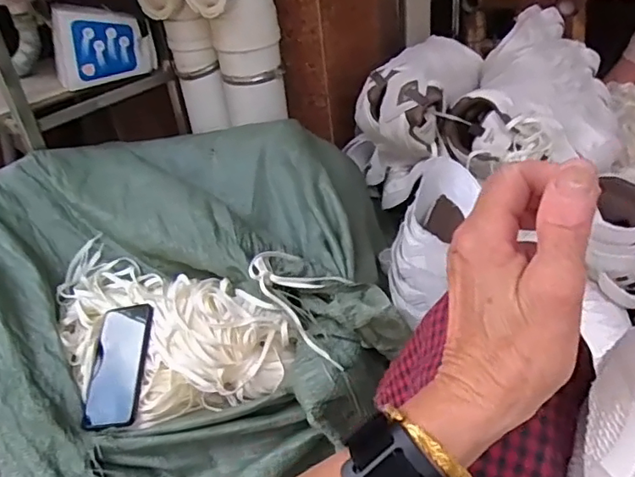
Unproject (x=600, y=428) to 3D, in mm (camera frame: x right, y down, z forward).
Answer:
(154, 103, 297)

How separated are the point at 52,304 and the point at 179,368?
0.233m

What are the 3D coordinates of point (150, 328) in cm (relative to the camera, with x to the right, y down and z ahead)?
(-22.1, 11.9, 71.6)

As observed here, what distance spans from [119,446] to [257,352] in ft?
0.641

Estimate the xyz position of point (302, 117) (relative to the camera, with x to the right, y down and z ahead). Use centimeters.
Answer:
(-2.9, -23.8, 106.3)

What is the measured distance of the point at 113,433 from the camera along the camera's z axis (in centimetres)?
65.6

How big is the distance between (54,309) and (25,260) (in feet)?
0.310

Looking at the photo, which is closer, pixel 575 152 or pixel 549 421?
pixel 549 421

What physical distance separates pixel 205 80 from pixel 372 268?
20.12 inches

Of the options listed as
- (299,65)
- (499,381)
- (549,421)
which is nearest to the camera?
(499,381)

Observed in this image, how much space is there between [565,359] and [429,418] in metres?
0.066

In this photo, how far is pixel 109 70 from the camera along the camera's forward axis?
3.312 ft

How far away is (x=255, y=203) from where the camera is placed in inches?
34.19

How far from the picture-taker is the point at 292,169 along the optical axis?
2.744 feet

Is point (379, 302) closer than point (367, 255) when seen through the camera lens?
Yes

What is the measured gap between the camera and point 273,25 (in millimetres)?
925

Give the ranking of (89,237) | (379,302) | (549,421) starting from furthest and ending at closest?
1. (89,237)
2. (379,302)
3. (549,421)

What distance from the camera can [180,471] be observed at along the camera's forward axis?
2.225 feet

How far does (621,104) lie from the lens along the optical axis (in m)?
1.167

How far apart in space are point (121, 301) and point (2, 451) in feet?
0.746

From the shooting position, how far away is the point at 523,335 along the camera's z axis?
239 mm

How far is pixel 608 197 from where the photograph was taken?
81.4cm

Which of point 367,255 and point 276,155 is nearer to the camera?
point 367,255
